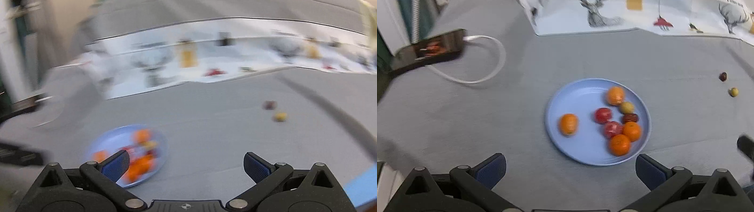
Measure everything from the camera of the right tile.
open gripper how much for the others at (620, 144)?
0.038 metres
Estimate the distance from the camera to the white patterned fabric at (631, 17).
0.618 metres
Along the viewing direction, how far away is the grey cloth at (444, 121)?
0.231 metres
